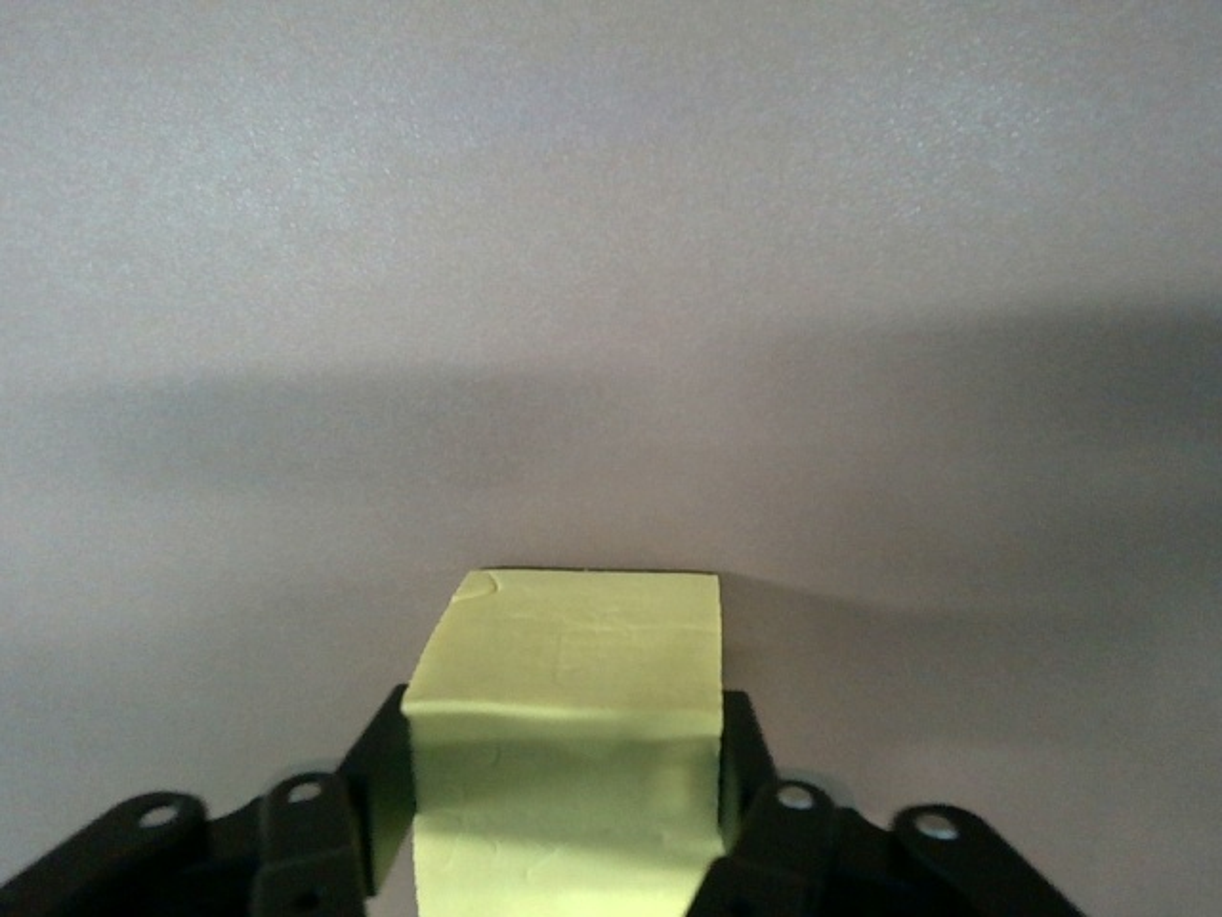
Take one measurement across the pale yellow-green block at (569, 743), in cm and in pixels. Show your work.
Real size ≈ 5.7 cm
Edges: (413, 743), (718, 743)
Size in pixels = 718 - 413 = 305 px
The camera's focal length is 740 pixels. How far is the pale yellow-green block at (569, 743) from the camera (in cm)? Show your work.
Depth = focal length * real size / size in pixels = 740 * 5.7 / 305 = 13.8 cm
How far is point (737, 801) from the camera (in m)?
0.124
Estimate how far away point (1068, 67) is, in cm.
15.0
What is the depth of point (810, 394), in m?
0.173
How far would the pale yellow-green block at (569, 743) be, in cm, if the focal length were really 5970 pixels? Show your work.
Depth = focal length * real size / size in pixels = 5970 * 5.7 / 305 = 111.6 cm
